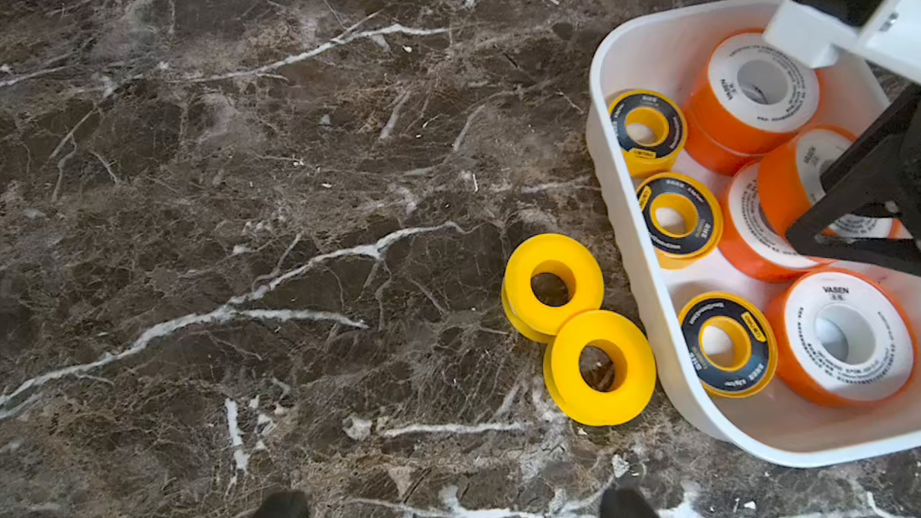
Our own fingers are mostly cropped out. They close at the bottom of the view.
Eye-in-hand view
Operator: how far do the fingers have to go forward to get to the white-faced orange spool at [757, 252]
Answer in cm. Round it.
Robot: The white-faced orange spool at [757, 252] is 20 cm ahead.
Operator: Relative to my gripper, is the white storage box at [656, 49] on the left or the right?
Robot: Right for the white storage box at [656, 49].
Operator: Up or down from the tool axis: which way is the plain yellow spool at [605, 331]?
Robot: In the gripper frame, pointing straight at the plain yellow spool at [605, 331] requires the gripper to move down.
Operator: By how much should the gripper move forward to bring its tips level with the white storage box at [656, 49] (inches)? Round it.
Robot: Roughly 11 in.
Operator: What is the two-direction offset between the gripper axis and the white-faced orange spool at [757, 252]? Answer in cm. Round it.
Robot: In the gripper's frame, pointing the fingers straight at the white-faced orange spool at [757, 252] calls for a shift of 18 cm to the right and 6 cm down.
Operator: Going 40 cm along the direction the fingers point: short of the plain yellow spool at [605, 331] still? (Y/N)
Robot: N
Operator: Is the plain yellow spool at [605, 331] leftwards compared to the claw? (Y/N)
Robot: N
